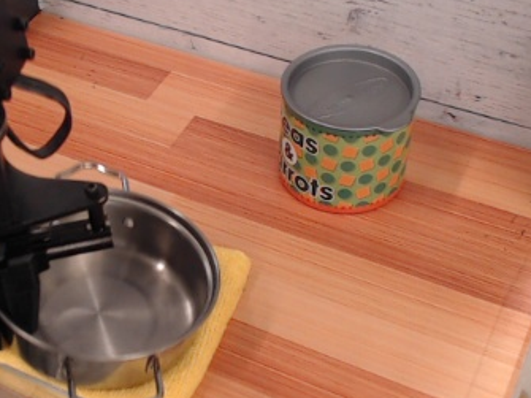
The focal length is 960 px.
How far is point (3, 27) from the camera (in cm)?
32.6
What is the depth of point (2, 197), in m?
0.359
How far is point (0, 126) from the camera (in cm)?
34.1
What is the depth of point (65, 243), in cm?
39.2
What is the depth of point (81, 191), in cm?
38.2
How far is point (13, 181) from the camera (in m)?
0.387
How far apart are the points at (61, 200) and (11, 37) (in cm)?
7.2
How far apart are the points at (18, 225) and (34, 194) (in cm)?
1.7
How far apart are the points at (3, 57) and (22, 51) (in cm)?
1.9
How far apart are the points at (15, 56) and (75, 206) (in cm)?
6.7
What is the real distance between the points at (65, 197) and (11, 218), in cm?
2.3
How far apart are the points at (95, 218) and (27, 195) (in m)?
0.029
